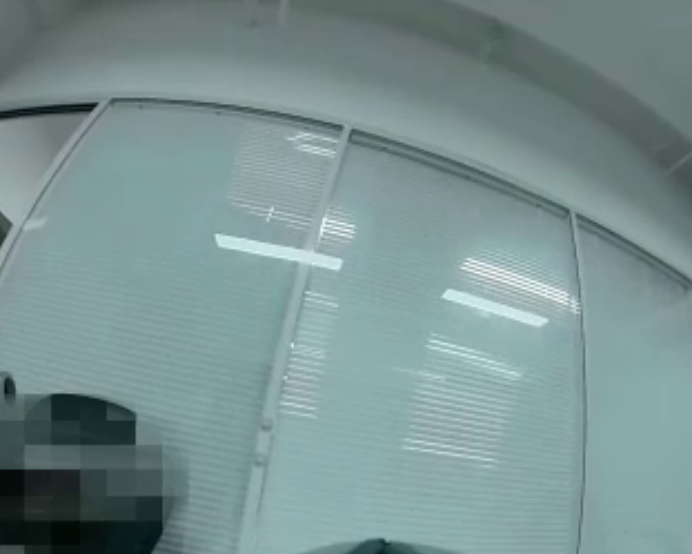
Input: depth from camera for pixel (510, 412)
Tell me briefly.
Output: 3.0 feet or so.
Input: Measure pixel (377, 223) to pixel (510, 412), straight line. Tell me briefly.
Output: approx 2.6 feet
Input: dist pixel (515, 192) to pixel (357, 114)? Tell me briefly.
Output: Approximately 2.5 feet.
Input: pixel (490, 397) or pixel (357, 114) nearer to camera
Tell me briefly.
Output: Going with pixel (490, 397).
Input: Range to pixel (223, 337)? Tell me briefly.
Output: About 3.1 feet.
